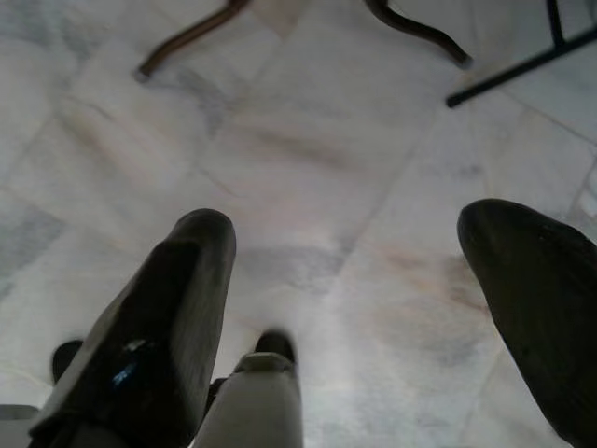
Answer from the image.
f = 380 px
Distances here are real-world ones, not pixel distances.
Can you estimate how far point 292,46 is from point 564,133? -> about 55.9 cm
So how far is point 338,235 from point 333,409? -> about 29.2 cm
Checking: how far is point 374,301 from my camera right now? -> about 65.7 cm
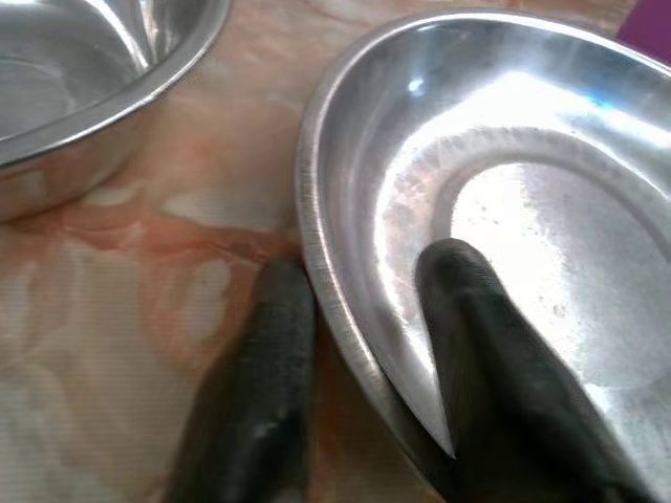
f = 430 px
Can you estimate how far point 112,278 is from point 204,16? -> about 7.1 cm
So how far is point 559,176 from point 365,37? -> about 9.9 cm
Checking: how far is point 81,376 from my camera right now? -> about 9.9 cm
